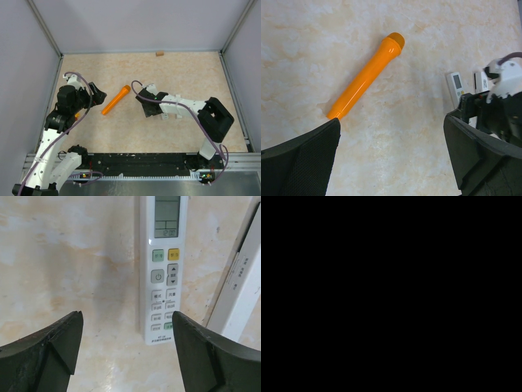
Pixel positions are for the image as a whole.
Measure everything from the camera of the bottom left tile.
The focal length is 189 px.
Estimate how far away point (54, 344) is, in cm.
9.3
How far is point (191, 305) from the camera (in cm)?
20.8
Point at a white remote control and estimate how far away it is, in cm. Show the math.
Pixel: (162, 261)
Endpoints: (140, 263), (182, 263)
Apparent size = 182 − 140 = 42 px
Actual size ≈ 3.8 cm
Depth = focal length × actual size ÷ apparent size = 189 × 3.8 ÷ 42 = 17.1 cm
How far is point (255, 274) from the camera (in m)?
0.184
